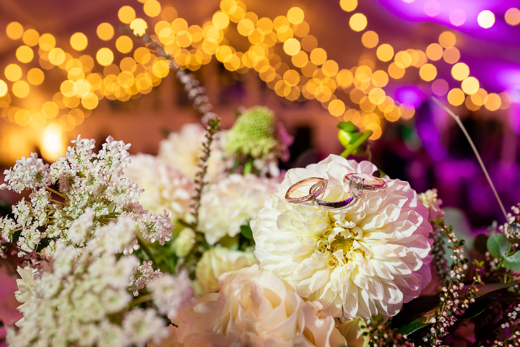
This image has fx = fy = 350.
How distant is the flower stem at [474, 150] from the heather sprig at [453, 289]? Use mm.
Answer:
Looks like 90 millimeters.
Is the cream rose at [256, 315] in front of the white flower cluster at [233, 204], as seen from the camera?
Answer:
yes
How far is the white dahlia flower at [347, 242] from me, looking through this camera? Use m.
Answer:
The white dahlia flower at [347, 242] sits about 0.166 meters away.
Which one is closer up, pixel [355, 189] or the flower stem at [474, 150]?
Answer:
Closer: pixel [355, 189]
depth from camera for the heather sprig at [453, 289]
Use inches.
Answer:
Close to 6.1 inches.
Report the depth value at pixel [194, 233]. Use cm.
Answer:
It's roughly 22.7 centimeters from the lens.
